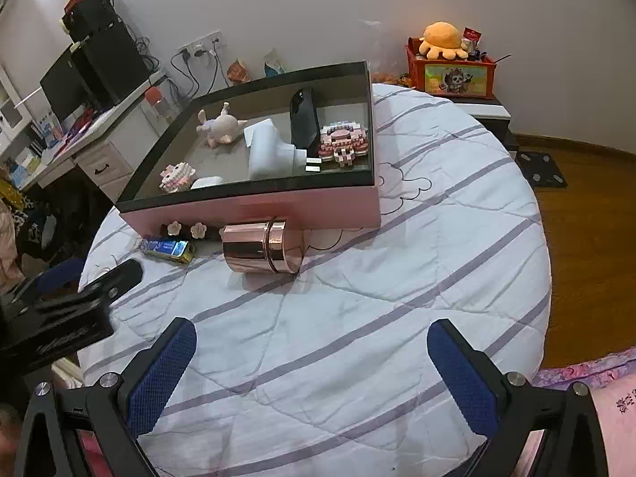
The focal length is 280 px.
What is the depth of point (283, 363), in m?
0.176
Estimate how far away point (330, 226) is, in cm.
23.0
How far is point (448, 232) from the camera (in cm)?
20.0
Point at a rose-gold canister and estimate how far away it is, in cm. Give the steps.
Location: (260, 247)
Edge pixels: (262, 221), (262, 272)
Span in pixels = 272 − 221 = 51 px
Real span ≈ 3.8 cm
Depth = focal length × real span / span in pixels = 280 × 3.8 / 51 = 20.9 cm
